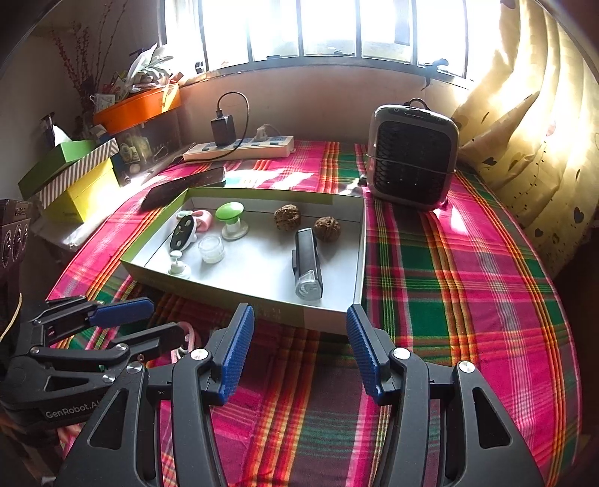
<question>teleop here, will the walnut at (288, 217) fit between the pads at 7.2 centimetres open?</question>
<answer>yes</answer>
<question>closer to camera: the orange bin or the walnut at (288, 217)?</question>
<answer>walnut</answer>
